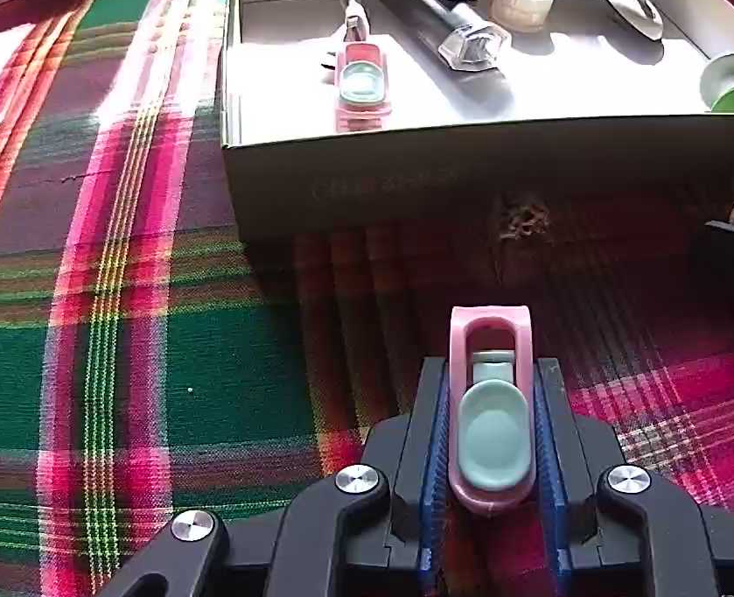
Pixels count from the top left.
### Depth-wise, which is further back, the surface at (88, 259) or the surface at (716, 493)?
That would be the surface at (88, 259).

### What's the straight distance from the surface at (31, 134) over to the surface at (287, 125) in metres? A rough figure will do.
About 0.11 meters apart.

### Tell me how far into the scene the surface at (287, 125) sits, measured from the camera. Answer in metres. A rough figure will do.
That's 0.18 meters.

